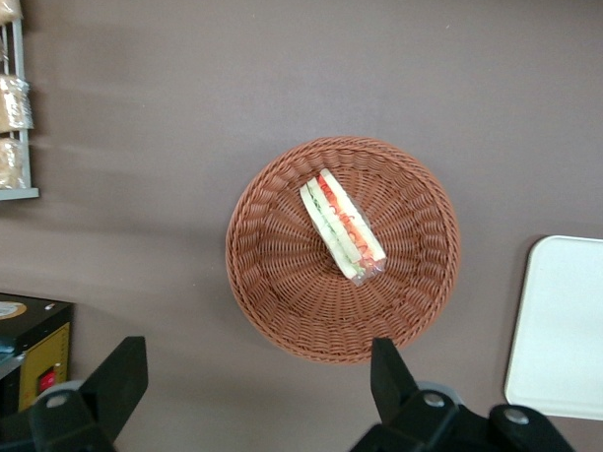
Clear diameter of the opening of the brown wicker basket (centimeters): 27.5 centimetres
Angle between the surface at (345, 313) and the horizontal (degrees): 2 deg
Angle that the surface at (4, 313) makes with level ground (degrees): 89 deg
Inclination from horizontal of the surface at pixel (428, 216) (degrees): 62 deg
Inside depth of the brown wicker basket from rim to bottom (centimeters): 4.4 centimetres
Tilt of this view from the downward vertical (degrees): 8 deg
